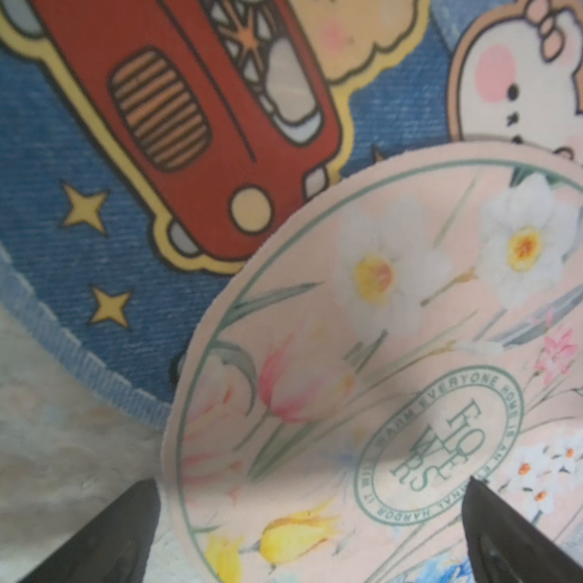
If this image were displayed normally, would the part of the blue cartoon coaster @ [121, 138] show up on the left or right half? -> left
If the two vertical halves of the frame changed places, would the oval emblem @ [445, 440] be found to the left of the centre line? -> yes
